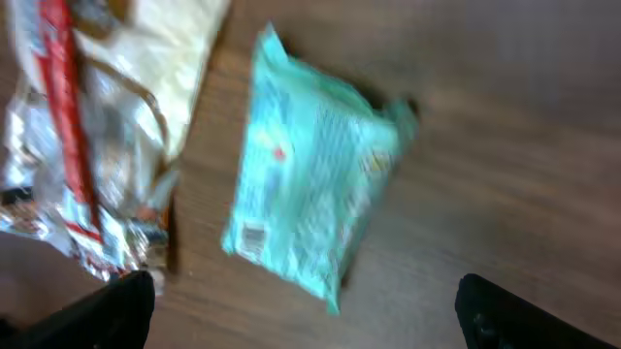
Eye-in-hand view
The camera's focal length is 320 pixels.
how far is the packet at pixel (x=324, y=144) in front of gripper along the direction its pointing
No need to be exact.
5 cm
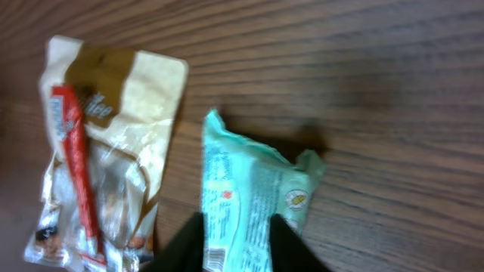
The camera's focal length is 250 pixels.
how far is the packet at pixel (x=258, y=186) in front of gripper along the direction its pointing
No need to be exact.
4 cm
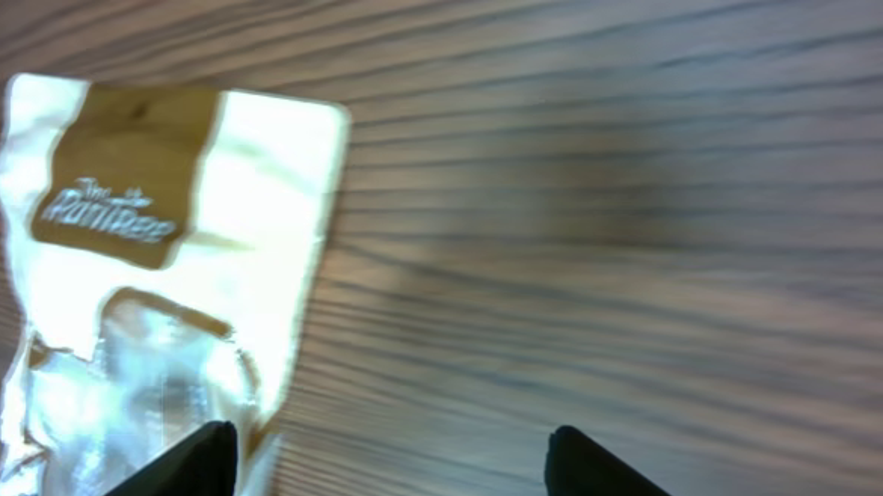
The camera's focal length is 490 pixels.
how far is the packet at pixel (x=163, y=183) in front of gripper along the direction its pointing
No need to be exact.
9 cm
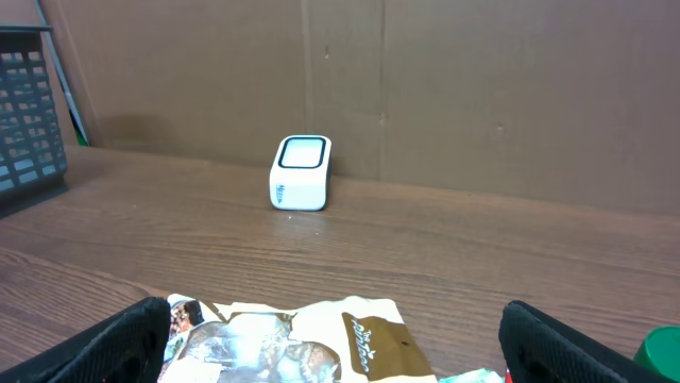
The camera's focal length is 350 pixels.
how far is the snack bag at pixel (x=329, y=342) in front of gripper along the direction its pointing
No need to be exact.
13 cm
